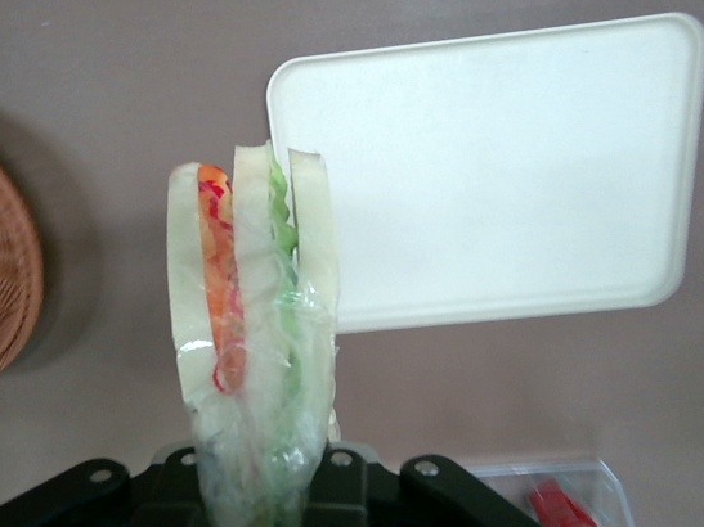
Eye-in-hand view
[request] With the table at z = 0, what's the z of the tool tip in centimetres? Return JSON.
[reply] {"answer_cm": 34.0}
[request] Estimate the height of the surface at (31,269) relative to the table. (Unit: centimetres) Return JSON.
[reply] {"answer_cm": 5.9}
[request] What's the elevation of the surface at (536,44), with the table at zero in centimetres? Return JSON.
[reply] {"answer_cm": 0.0}
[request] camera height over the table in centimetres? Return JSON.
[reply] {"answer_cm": 48.0}
